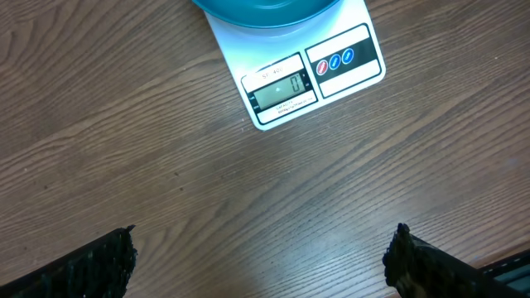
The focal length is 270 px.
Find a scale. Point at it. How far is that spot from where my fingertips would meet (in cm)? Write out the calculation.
Where the fingertips would meet: at (263, 244), depth ≈ 9.5 cm
Scale: at (301, 64), depth ≈ 28.1 cm
Ahead = object depth - fingertip depth = 28.1 - 9.5 = 18.6 cm
Right of the fingertips ≈ 3.7 cm
Down from the fingertips ≈ -12.2 cm
Total distance = sqrt(ahead^2 + right^2 + down^2) = sqrt(18.6^2 + 3.7^2 + (-12.2)^2) = 22.5 cm
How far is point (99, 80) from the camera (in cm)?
30.8
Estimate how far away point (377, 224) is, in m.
0.320
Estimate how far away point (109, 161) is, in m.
0.320
